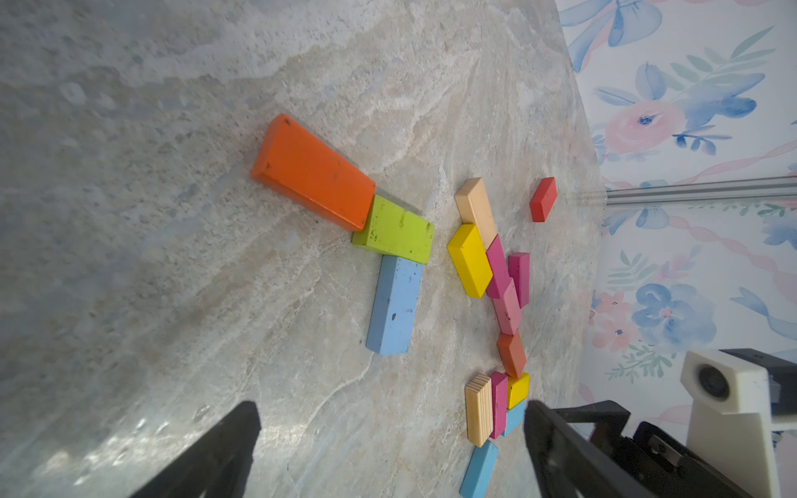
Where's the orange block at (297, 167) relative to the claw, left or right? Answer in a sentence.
Relative to the end effector, the orange block at (297, 167) falls on the left.
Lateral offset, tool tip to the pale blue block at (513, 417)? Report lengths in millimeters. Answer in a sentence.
In the left-right direction, the pale blue block at (513, 417) is displaced from the claw by 145mm to the right.
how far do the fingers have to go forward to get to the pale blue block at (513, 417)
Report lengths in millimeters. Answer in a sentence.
To be level with the pale blue block at (513, 417), the gripper must still advance 153mm.
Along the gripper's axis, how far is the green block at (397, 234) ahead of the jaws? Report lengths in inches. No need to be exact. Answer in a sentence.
To be level with the green block at (397, 234), the gripper must still advance 4in.
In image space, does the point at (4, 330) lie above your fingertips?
Yes.
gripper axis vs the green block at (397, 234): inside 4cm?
yes
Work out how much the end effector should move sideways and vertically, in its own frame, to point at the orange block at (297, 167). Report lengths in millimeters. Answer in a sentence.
The sideways and vertical offset from the gripper's axis to the orange block at (297, 167) is 44mm to the left and 63mm up.
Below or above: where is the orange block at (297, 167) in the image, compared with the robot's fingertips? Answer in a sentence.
The orange block at (297, 167) appears above the robot's fingertips in the image.
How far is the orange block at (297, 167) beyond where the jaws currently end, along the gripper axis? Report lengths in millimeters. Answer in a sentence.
Only counting the approach direction, the orange block at (297, 167) is forward of the fingertip plane by 69mm.
